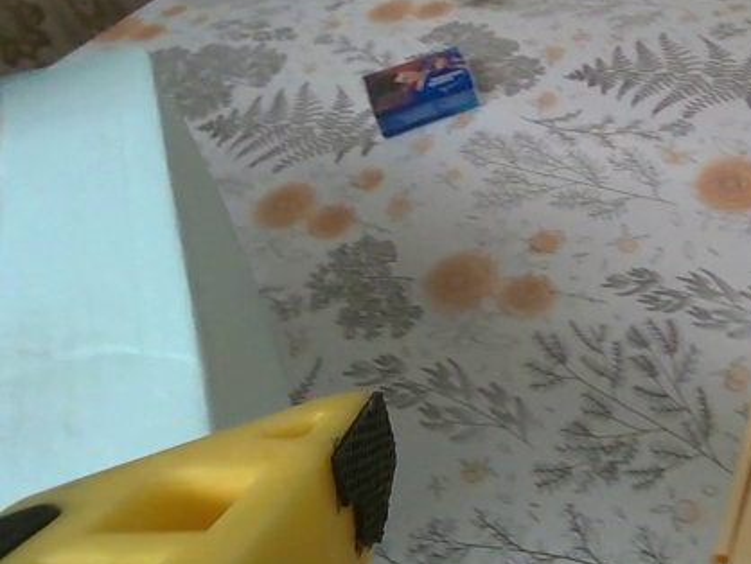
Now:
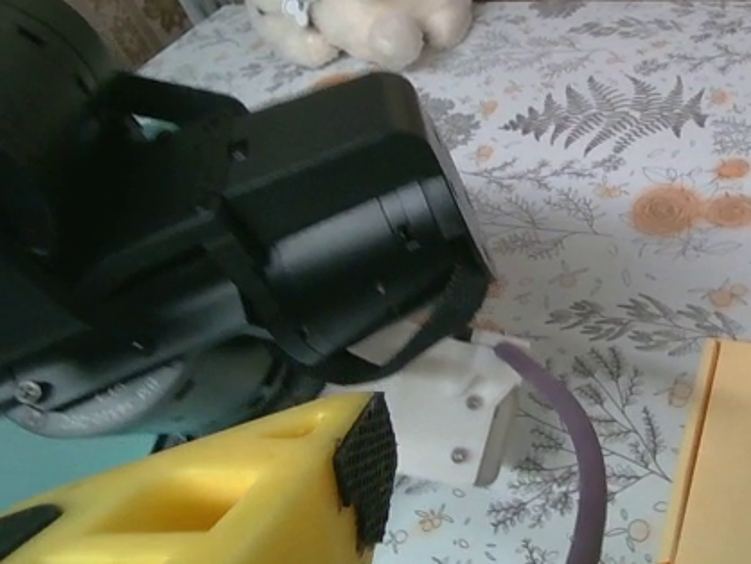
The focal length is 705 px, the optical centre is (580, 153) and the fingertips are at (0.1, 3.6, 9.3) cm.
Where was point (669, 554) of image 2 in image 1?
[727, 546]
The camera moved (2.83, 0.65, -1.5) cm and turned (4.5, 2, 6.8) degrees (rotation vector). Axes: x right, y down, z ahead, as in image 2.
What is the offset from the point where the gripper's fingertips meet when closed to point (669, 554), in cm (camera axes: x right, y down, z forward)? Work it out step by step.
Match in image 1: (727, 546)
Lens distortion: small
Without the rotation = (727, 546) rotated by (-4.5, -2, -6.8) degrees = (758, 598)
Shift in x = 758 - 669 = 89 px
Pixels from centre = 758 - 580 = 178 px
Depth = (focal length × move right - pixels from centre × move ahead) / shift = (705 × 2.83 - 178 × (-1.5)) / 89 = (1995.15 - (-267)) / 89 = 2262.15 / 89 = 25.4 cm
Right of the camera ≈ 3.3 cm
Down from the camera ≈ 14.6 cm
From the fingertips = (right, down, depth) - fingertips = (3.3, 14.6, 25.4) - (0.1, 3.6, 9.3) = (3.2, 11.0, 16.1) cm
Between the fingers? no
